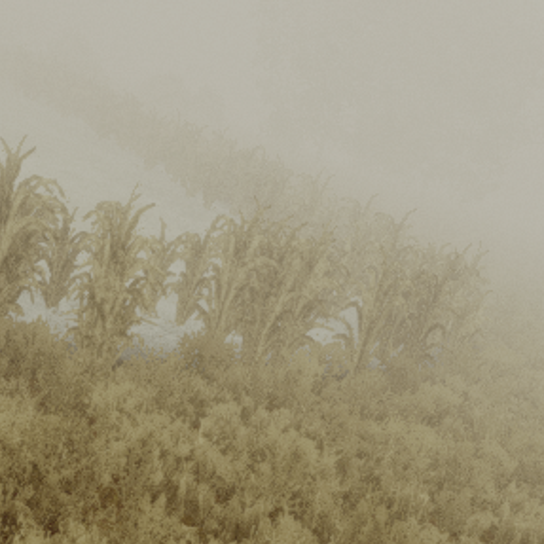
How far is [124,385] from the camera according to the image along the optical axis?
5.13 m

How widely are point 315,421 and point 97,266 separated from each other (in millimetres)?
2709

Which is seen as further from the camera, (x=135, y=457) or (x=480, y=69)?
(x=480, y=69)

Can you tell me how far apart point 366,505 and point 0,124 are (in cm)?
1969

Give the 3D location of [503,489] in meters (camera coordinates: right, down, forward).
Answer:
(2.44, 2.27, 6.31)

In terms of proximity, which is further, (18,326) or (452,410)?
(452,410)

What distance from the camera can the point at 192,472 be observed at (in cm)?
519

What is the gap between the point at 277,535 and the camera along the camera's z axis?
4.51m

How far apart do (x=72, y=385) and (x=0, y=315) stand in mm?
1294

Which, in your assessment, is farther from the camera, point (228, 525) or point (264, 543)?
point (228, 525)

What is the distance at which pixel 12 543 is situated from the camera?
13.3 ft

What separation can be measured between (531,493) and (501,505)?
826 millimetres

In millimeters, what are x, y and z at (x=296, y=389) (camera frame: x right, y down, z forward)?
(288, 1255, 6620)

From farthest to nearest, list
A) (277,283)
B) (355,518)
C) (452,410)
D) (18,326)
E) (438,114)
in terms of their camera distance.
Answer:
1. (438,114)
2. (452,410)
3. (277,283)
4. (18,326)
5. (355,518)

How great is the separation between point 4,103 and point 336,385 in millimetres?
22559

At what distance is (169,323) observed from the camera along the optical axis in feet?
29.0

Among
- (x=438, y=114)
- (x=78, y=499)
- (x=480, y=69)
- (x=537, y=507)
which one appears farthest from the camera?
(x=438, y=114)

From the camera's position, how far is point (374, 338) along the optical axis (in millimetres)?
8311
